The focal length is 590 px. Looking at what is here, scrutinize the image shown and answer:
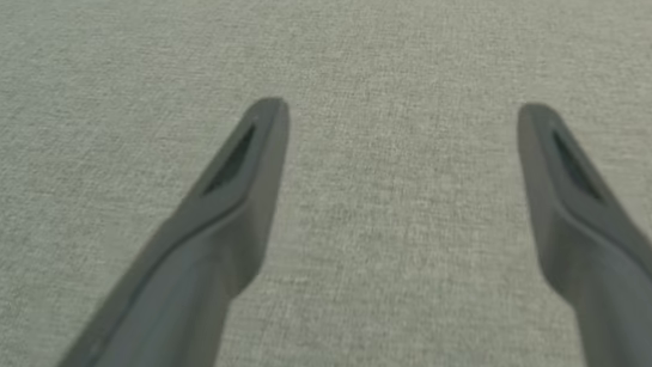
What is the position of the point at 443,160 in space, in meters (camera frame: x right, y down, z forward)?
(0.043, -0.008, 0.210)

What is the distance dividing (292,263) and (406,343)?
43 millimetres

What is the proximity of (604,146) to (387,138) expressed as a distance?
8.2cm

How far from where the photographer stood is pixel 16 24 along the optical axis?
12.51 inches

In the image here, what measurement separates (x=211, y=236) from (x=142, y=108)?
18.3cm

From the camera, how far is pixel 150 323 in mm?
72

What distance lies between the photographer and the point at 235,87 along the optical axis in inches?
10.04

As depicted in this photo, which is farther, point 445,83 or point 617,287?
point 445,83

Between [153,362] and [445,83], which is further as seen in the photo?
[445,83]

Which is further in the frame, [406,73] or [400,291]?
[406,73]

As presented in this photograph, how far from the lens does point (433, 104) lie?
233 mm

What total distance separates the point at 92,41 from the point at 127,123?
0.076m

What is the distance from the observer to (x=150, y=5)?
32.3cm

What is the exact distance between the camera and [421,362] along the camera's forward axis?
0.162 metres

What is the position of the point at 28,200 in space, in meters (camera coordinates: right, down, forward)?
(-0.103, 0.005, 0.221)

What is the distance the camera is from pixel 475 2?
299 millimetres

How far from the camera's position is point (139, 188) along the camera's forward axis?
21.9cm

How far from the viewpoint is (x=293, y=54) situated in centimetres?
26.9

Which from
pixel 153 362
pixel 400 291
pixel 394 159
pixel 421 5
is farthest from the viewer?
pixel 421 5

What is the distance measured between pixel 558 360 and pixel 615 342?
0.096m

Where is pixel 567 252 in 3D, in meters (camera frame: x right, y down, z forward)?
(0.034, 0.010, 0.081)

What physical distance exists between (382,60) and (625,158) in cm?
11.3

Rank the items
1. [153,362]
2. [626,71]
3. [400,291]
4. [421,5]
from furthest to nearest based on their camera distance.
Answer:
1. [421,5]
2. [626,71]
3. [400,291]
4. [153,362]
